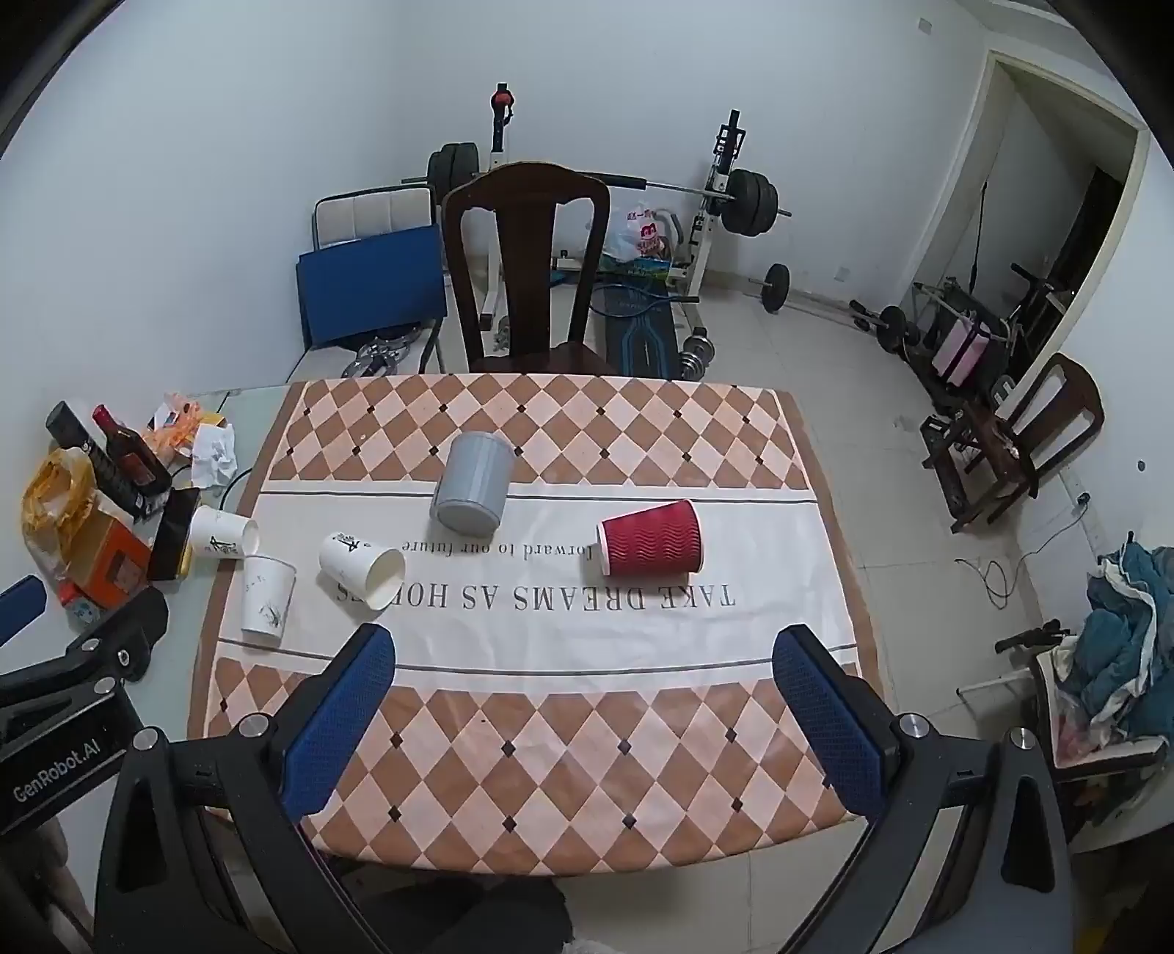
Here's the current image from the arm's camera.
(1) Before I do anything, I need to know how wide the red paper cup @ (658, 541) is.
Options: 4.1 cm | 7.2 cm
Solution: 7.2 cm
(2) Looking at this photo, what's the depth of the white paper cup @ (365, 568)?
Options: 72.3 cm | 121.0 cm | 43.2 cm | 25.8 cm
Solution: 43.2 cm
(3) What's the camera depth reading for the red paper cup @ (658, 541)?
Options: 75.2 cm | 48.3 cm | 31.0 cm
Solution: 48.3 cm
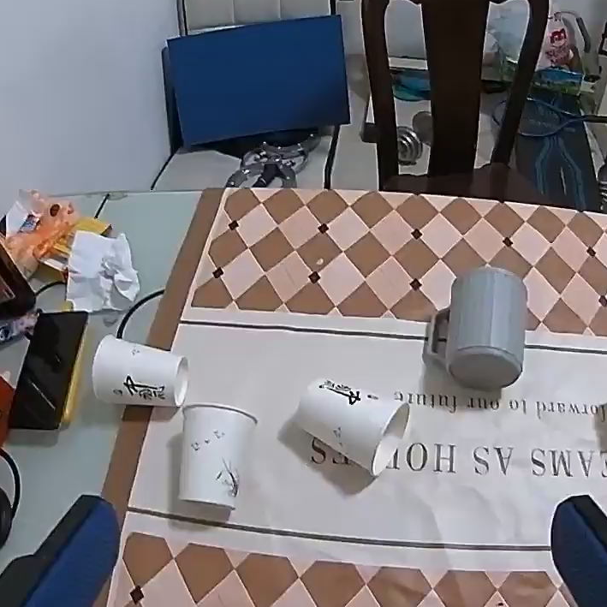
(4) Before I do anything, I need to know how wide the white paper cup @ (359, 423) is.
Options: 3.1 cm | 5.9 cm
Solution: 5.9 cm
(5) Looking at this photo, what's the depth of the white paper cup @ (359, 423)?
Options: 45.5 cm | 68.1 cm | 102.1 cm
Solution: 45.5 cm
